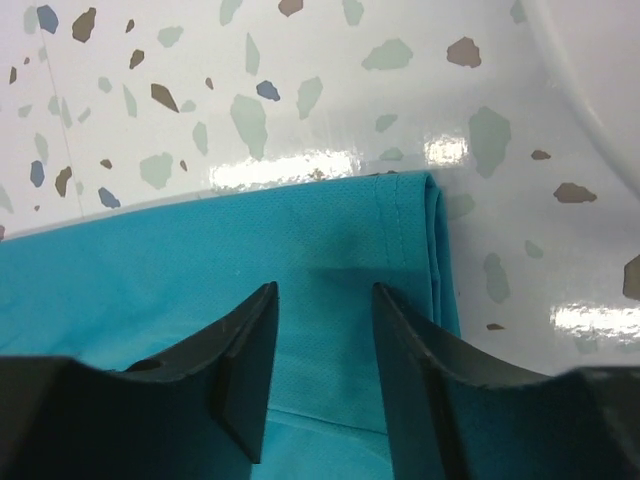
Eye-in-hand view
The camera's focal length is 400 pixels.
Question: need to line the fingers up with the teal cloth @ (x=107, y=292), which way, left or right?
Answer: left

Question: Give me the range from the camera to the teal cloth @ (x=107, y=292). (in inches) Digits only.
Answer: 9

